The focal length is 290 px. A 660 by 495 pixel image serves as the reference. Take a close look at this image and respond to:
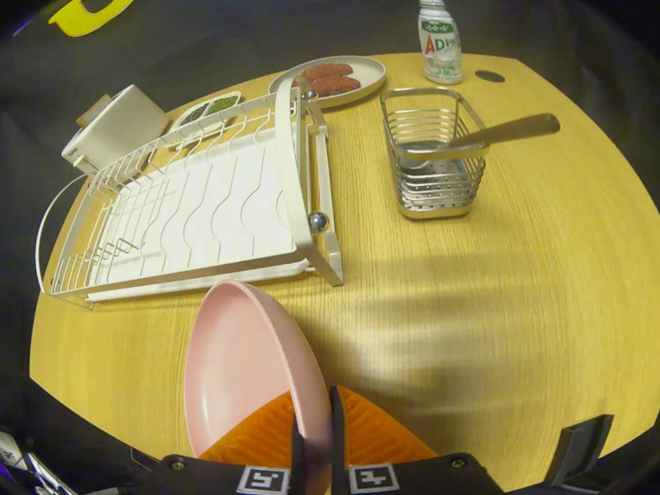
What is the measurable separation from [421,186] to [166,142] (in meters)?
0.365

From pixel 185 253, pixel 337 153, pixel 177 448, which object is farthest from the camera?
pixel 337 153

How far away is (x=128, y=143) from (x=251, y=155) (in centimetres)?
29.9

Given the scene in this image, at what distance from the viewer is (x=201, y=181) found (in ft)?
1.241

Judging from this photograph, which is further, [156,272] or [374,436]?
[156,272]

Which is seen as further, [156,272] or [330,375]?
[156,272]

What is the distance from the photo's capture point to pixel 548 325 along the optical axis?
17.7 cm

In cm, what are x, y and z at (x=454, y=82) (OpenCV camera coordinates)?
(20.2, -31.4, 36.8)

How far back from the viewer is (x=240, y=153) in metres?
0.385

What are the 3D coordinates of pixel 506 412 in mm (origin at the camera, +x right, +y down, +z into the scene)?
(134, 134, 151)

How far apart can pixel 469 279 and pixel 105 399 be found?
45.8 centimetres

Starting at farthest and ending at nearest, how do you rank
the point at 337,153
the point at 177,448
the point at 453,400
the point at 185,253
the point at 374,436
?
the point at 337,153
the point at 185,253
the point at 177,448
the point at 453,400
the point at 374,436

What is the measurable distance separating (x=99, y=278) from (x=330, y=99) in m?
0.466

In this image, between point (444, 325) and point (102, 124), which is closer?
point (444, 325)

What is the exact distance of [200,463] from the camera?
0.056 meters

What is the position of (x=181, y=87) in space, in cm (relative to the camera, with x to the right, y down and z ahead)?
(-37.1, -49.0, 56.6)

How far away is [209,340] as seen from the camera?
21.8 centimetres

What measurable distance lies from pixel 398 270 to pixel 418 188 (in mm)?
85

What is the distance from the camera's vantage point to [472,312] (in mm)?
205

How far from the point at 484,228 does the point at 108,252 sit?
0.508 metres

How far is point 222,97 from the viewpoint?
0.509 metres

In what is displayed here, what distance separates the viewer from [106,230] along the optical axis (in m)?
0.397

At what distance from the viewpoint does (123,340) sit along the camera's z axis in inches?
11.24
